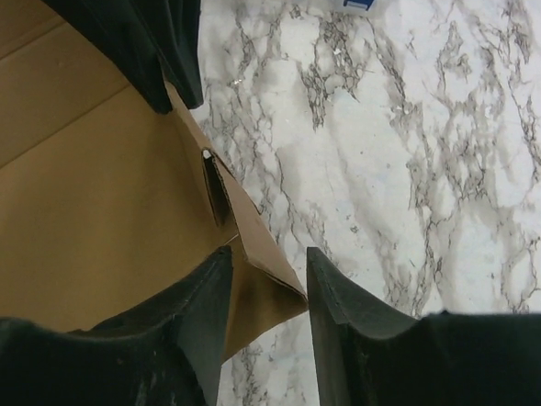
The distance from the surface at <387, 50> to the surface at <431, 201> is seventeen centimetres.
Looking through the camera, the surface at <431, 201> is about thirty-six centimetres away.
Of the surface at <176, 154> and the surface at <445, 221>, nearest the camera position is the surface at <176, 154>.
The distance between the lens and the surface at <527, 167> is thirty-eight centimetres.
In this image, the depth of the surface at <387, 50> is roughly thirty-eight centimetres.
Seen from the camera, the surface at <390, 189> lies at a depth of thirty-five centimetres.
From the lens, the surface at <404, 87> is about thirty-eight centimetres away.
